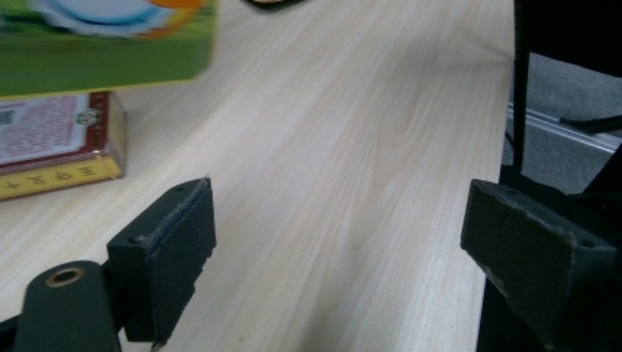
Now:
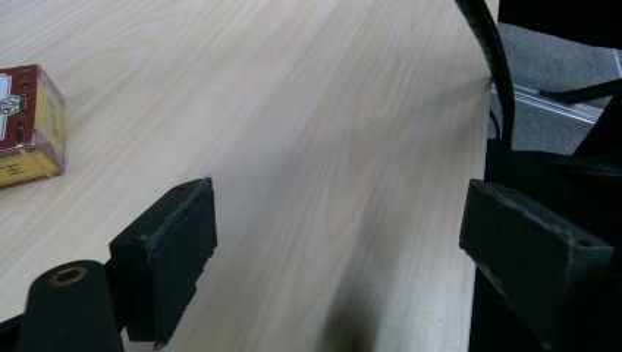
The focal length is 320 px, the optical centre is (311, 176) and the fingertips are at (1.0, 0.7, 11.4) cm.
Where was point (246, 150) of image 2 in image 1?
[281, 165]
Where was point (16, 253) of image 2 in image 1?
[87, 242]
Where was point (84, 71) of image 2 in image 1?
[142, 88]
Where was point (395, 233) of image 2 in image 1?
[413, 246]
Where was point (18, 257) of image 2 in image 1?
[88, 245]
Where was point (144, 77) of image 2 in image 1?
[192, 95]
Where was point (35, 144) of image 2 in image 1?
[109, 151]
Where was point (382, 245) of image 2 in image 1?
[400, 256]
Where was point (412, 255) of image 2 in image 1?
[427, 267]
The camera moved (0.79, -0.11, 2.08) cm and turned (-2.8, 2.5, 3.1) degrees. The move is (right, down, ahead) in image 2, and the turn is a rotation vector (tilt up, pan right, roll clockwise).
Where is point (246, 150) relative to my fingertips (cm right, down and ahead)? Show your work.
Match in image 1: (281, 165)
Lens distortion: small
Corrected for the turn = (281, 165) rotated by (2.8, -2.5, -3.1) degrees = (266, 151)
Shift in x = 266 - 246 = 20 px
Pixels from centre = 266 - 311 = -45 px
Depth = (focal length · move right - pixels from centre · move ahead) / shift = (320 · 0.79 - (-45) · 2.08) / 20 = (252.8 - (-93.6)) / 20 = 346.4 / 20 = 17.3 cm
Right of the camera = (x - centre x) · depth / focal length = (246 - 311) · 17.3 / 320 = -3.5 cm
Down from the camera = (y - centre y) · depth / focal length = (150 - 176) · 17.3 / 320 = -1.4 cm
Offset = (right, down, depth) - fingertips = (-3.5, -1.4, 17.3) - (1.0, 0.7, 11.4) = (-4.5, -2.1, 5.9) cm
Would closing now pinch that exact spot? no
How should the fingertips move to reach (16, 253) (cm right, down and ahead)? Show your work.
Match in image 1: (87, 242)
Lens distortion: small
Corrected for the turn = (87, 242) rotated by (2.8, -2.5, -3.1) degrees = (72, 240)
Shift in x = 72 - 16 = 56 px
Pixels from centre = 72 - 311 = -239 px
Depth = (focal length · move right - pixels from centre · move ahead) / shift = (320 · 0.79 - (-239) · 2.08) / 56 = (252.8 - (-497.12)) / 56 = 749.92 / 56 = 13.4 cm
Right of the camera = (x - centre x) · depth / focal length = (16 - 311) · 13.4 / 320 = -12.4 cm
Down from the camera = (y - centre y) · depth / focal length = (253 - 176) · 13.4 / 320 = 3.2 cm
Offset = (right, down, depth) - fingertips = (-12.4, 3.2, 13.4) - (1.0, 0.7, 11.4) = (-13.4, 2.5, 2.0) cm
Would closing now pinch that exact spot? no
